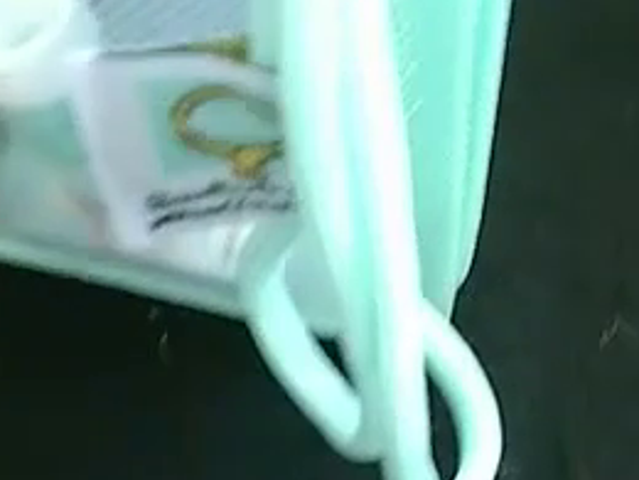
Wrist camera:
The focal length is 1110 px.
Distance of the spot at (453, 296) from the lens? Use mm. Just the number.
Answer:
240
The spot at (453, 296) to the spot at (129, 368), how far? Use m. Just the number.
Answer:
0.076
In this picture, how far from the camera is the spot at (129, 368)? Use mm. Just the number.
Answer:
254
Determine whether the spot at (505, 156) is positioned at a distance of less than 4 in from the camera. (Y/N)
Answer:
N
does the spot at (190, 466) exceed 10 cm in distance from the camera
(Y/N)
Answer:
Y
